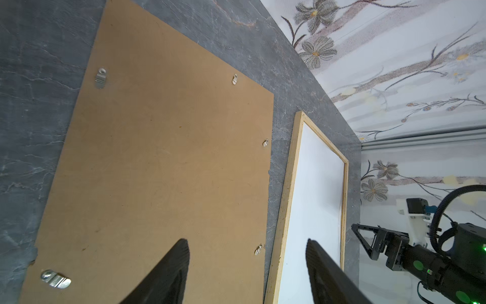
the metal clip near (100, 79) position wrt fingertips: left by 16.3 cm / up by 6.9 cm / forward by 14.2 cm
